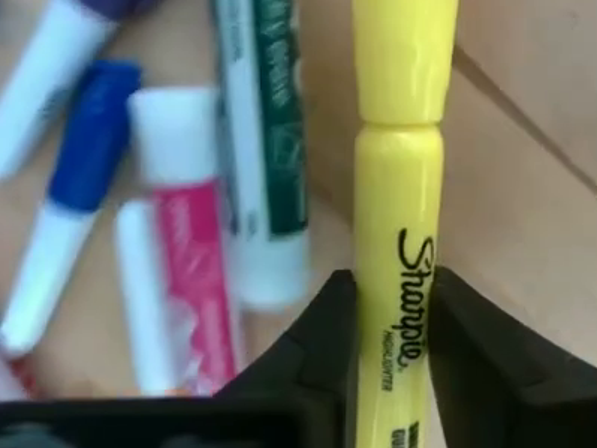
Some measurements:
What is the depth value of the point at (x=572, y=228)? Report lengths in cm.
10.8 cm
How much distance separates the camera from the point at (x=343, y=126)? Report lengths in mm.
111 mm
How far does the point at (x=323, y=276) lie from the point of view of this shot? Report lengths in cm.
12.5 cm
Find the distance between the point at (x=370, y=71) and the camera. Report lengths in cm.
8.3 cm
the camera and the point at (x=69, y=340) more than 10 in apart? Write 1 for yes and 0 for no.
0
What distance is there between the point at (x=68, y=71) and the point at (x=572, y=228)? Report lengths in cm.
12.0 cm
